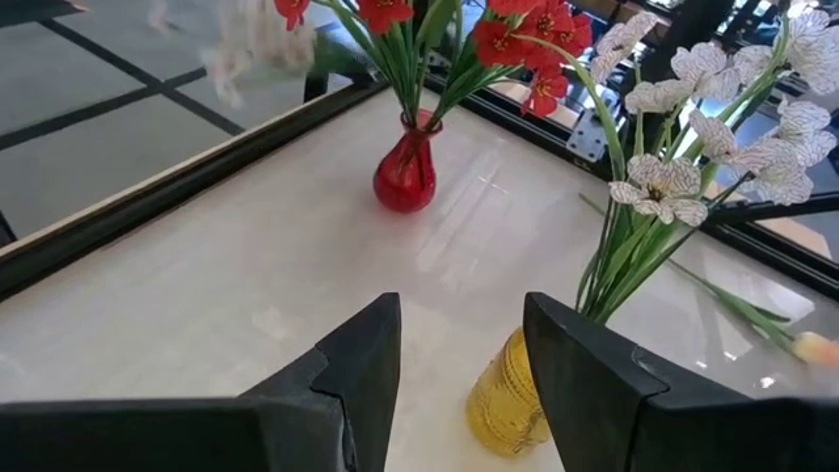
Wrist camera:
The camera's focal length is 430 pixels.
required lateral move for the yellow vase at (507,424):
right
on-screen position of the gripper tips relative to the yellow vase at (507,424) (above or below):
above
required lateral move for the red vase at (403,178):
left
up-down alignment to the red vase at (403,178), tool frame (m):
down: 0.037
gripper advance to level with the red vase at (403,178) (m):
0.346
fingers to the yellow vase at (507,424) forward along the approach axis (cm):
13.3
